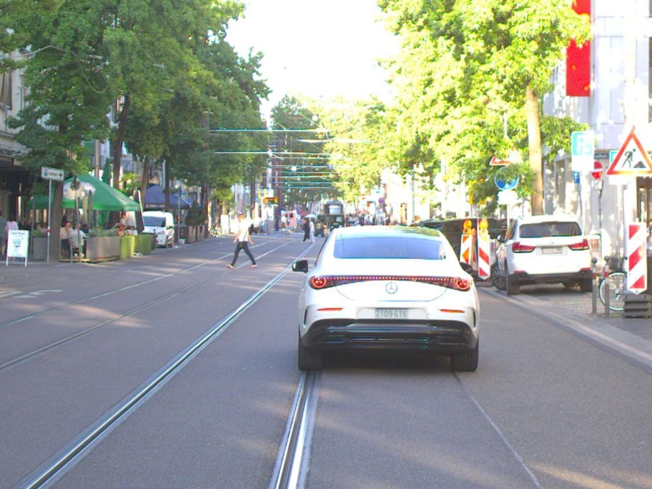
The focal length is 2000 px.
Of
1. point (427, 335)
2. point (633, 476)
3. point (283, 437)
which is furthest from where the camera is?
point (427, 335)

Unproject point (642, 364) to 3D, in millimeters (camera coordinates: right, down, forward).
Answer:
(3475, 1309, 21918)

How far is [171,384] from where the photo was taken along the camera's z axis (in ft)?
61.6

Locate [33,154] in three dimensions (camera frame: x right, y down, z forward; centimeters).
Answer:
(-1062, -323, 7280)

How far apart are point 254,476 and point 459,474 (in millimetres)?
1245

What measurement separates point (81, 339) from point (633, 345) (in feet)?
22.7

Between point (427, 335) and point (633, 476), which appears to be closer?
point (633, 476)

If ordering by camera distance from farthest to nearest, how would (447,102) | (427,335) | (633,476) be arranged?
(447,102) → (427,335) → (633,476)

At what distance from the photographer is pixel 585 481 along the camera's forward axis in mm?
11624

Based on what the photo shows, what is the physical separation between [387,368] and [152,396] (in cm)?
368

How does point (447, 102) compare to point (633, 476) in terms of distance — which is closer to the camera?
point (633, 476)

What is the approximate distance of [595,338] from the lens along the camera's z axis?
26520mm

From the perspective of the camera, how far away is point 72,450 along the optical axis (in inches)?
513

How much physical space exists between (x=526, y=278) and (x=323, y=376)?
25.0 m

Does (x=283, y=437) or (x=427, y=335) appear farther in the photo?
(x=427, y=335)

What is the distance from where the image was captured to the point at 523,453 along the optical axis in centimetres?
1310

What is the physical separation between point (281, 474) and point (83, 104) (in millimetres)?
57555

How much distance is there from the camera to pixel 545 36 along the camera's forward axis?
49.2 m

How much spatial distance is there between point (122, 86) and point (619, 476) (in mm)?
59439

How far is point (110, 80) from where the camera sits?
7121 centimetres

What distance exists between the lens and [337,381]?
18.4 metres

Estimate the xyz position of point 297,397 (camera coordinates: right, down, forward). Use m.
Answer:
(-0.24, 1.30, 17.09)

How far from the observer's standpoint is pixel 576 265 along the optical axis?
142 feet
